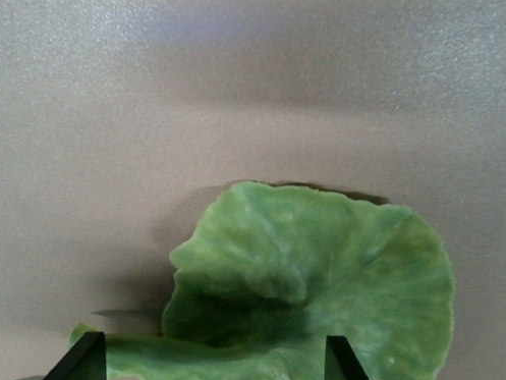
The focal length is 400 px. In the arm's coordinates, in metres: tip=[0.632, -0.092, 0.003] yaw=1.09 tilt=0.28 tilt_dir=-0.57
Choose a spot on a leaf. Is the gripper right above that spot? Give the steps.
Leaf: at (288, 266)
Spot straight below the gripper: (215, 356)
Gap right in the image: about 0.029 m
Gap up in the image: about 0.041 m
Image right, in the arm's axes = (cos(yaw), sin(yaw)) = (cos(1.09), sin(1.09)) = (0.462, 0.887)
Image up, in the arm's axes = (-sin(yaw), cos(yaw)) = (-0.887, 0.462)
Move = gap right * image right + gap up * image up = 0.029 * (0.462, 0.887) + 0.041 * (-0.887, 0.462) = (-0.023, 0.045) m
Target = tip + move = (0.632, -0.092) + (-0.023, 0.045) = (0.609, -0.047) m
Length of the move = sqrt((-0.023)^2 + 0.045^2) = 0.051 m
Lined up (within 0.02 m)? 0.051 >= 0.02, so no
